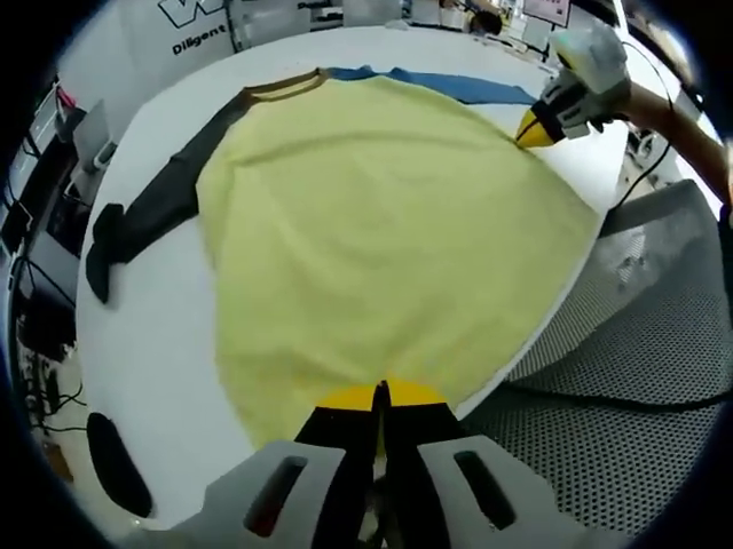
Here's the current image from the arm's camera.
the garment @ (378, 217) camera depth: 16 centimeters
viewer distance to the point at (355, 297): 14 centimeters
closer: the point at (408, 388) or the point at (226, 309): the point at (408, 388)
